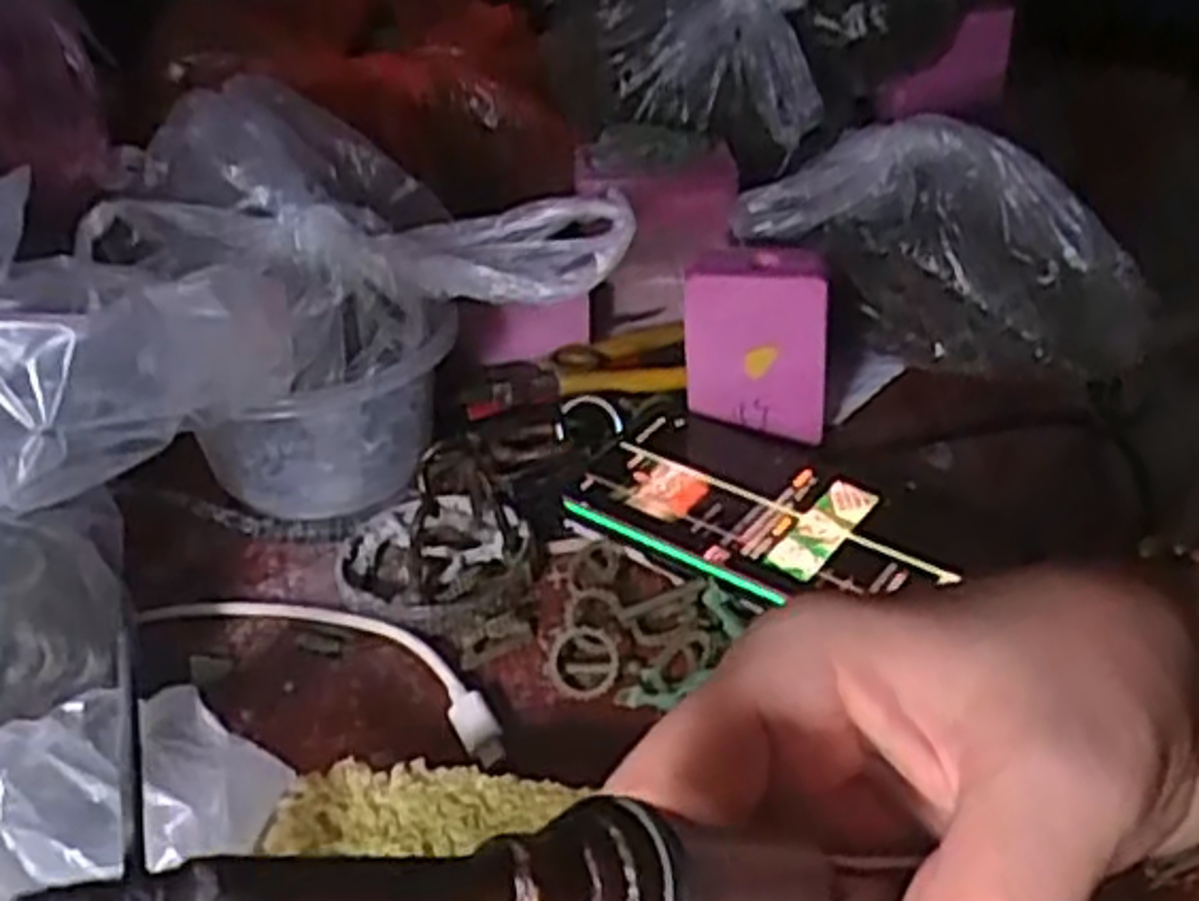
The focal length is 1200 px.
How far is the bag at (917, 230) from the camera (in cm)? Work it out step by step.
Edges: (828, 148), (1112, 377)
Actual size ~ 15.9 cm
Size in the image = sqrt((1112 - 828)**2 + (377 - 148)**2) = 365 px
Distance from the camera = focal length * actual size / size in the image = 1200 * 15.9 / 365 = 52.3 cm
